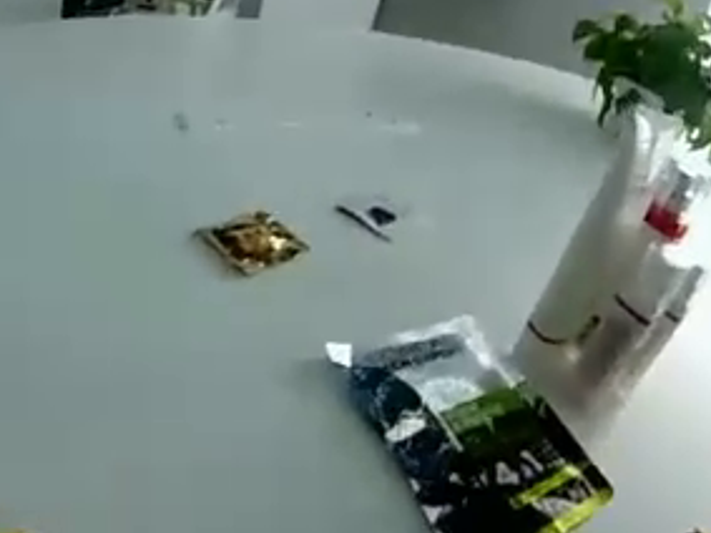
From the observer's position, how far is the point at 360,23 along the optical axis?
295.8cm

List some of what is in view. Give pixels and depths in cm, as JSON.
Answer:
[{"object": "tube", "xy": [584, 282], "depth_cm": 29.0}, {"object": "small gold sachet", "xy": [252, 240], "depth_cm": 38.5}, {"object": "potted plant", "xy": [662, 79], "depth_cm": 83.2}]

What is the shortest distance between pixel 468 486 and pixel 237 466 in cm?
11.7

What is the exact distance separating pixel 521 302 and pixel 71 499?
0.34 meters

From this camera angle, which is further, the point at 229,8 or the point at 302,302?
the point at 229,8

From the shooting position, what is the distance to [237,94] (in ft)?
2.09

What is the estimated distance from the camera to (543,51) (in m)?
2.70

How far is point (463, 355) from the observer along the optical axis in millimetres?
333

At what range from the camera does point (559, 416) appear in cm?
30.9

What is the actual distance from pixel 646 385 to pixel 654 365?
1.31 inches

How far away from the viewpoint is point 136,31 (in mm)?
836

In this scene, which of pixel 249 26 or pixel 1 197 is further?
pixel 249 26

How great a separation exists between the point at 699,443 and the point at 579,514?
147 millimetres

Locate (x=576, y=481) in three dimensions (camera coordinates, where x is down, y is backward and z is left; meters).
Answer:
(0.121, -0.266, -0.126)

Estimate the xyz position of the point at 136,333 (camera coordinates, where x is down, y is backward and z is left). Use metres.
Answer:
(0.037, -0.288, 0.127)

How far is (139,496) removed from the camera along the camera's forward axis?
0.690 ft

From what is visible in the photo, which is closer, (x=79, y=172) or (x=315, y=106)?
(x=79, y=172)

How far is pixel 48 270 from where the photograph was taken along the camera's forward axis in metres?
0.31
